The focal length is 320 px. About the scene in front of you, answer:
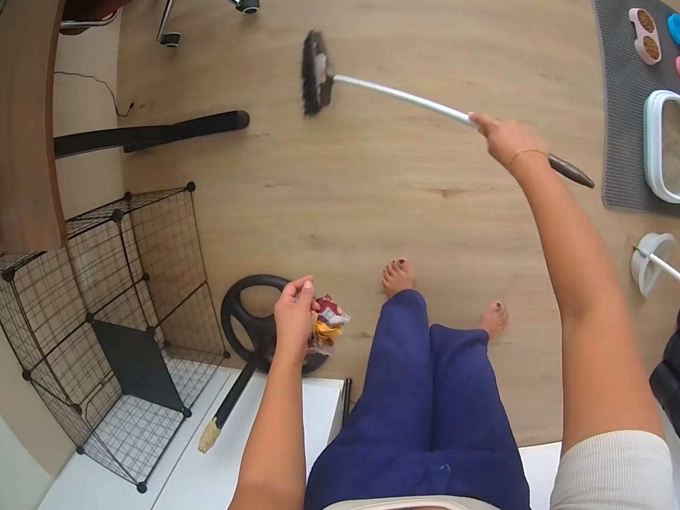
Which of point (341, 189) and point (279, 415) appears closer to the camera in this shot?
point (279, 415)

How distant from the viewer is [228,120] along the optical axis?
2.859 ft

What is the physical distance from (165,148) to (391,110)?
0.766m

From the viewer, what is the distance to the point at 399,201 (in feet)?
2.915

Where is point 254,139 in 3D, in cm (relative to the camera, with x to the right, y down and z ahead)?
(-26.5, -35.5, 89.3)

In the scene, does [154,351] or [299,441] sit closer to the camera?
[299,441]

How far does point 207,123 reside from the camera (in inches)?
34.84

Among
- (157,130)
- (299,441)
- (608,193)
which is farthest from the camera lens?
(157,130)

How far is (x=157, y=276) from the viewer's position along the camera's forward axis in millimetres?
856

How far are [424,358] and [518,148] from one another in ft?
1.579

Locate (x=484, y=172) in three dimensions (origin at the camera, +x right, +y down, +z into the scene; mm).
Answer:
(415, -247, 824)

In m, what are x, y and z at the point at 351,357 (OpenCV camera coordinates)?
(0.039, 0.378, 1.121)

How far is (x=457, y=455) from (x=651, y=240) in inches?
39.10

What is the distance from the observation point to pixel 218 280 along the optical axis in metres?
1.090

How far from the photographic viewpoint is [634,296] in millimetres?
795

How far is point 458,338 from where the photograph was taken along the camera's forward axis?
35.45 inches

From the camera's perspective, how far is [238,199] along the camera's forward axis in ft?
3.173

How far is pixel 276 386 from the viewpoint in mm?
396

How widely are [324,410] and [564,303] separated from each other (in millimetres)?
856

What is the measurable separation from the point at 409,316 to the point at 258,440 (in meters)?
0.557

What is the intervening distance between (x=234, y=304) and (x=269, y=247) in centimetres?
28.6

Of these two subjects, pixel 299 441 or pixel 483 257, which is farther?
pixel 483 257

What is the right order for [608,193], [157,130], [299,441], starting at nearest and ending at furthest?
[299,441], [608,193], [157,130]
